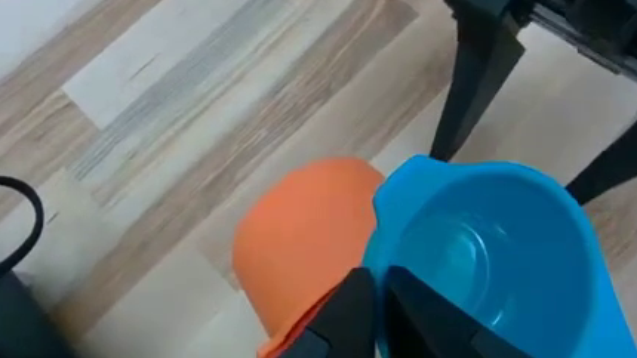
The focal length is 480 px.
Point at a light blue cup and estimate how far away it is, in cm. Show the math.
Pixel: (485, 228)
Endpoints: (378, 190), (618, 306)
Span in the image = √((618 − 378)² + (306 − 190)²) = 267 px
Actual span ≈ 6.7 cm
Depth = focal length × actual span / span in the image = 480 × 6.7 / 267 = 12.0 cm
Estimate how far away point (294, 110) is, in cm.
28.3
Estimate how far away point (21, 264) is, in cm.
28.7
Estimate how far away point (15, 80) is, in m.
0.325
